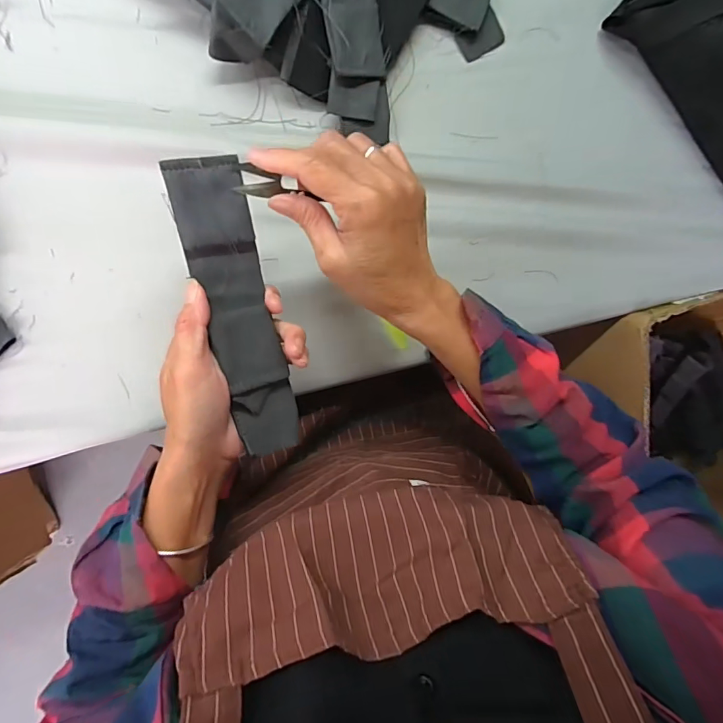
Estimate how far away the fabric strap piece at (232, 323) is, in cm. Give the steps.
Opposite edges: (205, 157), (286, 450)
Actual size: about 20.3 cm
Size in pixels = sqrt((286 - 205)^2 + (450 - 157)^2) = 304 px
Focal length: about 450 px
Distance from the camera = focal length * actual size / size in pixels = 450 * 20.3 / 304 = 30.0 cm
